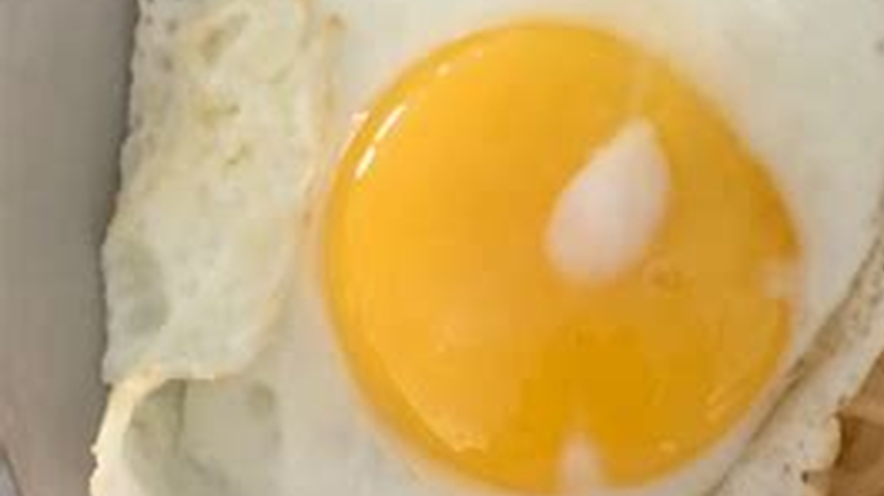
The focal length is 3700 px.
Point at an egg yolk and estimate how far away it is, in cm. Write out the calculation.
Position in the image: (557, 263)
Edge pixels: (380, 98), (734, 423)
Span in pixels = sqrt((734 - 380)**2 + (423 - 98)**2) = 481 px
Actual span ~ 4.4 cm
Depth = focal length * actual span / span in pixels = 3700 * 4.4 / 481 = 33.8 cm
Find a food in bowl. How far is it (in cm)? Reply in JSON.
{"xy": [708, 206], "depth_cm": 33.8}
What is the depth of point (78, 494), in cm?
33.6
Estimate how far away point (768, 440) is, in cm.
34.8
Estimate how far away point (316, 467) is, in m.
0.342
